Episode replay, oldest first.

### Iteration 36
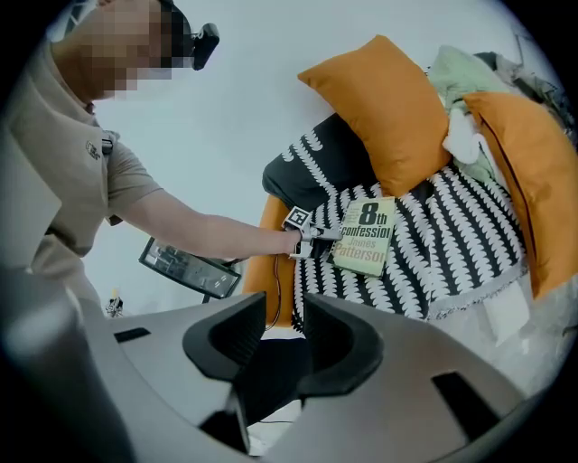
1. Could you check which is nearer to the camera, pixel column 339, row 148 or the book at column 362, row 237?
The book at column 362, row 237.

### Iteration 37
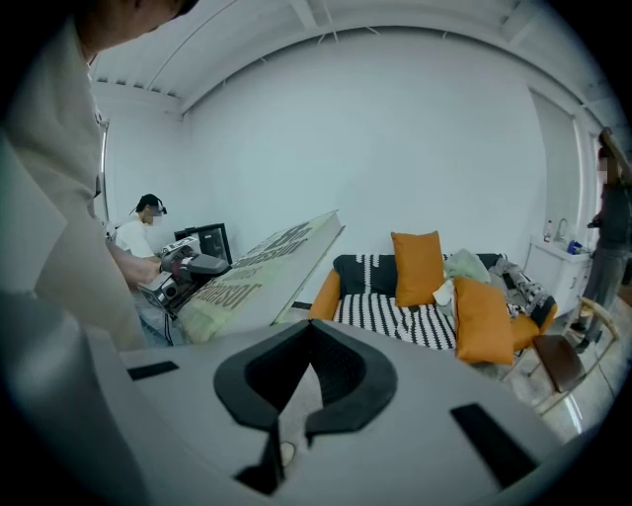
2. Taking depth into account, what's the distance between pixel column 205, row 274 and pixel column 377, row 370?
0.27 metres.
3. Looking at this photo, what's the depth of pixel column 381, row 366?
0.05 metres.
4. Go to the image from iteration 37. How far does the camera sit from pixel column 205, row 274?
0.22 metres.
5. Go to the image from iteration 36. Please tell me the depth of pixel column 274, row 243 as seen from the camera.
0.39 metres.
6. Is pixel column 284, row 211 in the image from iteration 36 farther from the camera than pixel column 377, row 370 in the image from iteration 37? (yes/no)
Yes.
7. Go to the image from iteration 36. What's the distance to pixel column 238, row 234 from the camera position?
0.33 metres.
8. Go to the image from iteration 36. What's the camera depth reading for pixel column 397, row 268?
0.29 metres.
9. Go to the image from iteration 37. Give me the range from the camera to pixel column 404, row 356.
0.06 metres.
